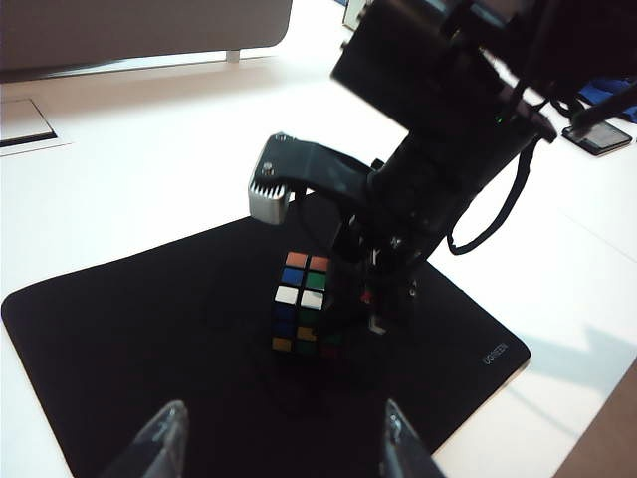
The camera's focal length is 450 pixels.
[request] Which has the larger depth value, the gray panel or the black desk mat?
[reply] gray panel
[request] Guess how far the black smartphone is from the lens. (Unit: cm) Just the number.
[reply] 85.2
